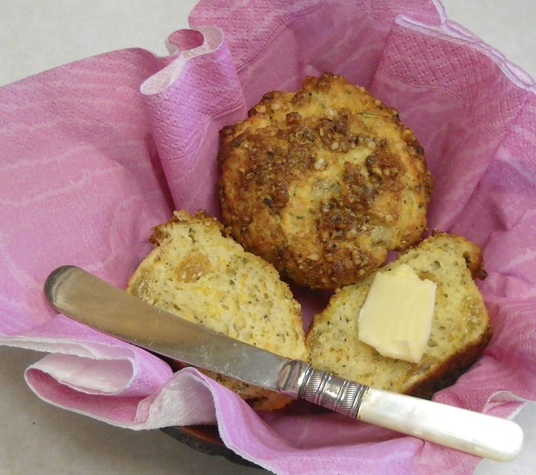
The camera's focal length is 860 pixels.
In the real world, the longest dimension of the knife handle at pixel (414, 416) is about 71 millimeters.
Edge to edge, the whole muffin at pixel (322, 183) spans 74 millimeters.
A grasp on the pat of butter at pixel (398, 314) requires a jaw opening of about 25 millimeters.
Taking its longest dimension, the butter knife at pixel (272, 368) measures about 162 millimeters.
